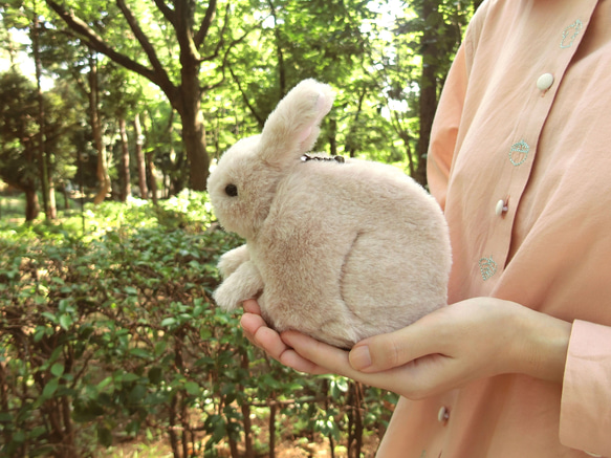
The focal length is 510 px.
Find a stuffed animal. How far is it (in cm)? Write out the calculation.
Position in the image: (325, 231)
Opposite edges: (235, 145), (417, 319)
Span in the image = sqrt((417 - 235)^2 + (319 - 145)^2) = 252 px
Real span ≈ 15.0 cm
Distance from the camera = focal length * real span / span in the image = 510 * 15.0 / 252 = 30.4 cm
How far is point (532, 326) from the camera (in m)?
0.280
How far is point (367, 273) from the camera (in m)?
0.296
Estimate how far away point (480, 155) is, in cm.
33.5
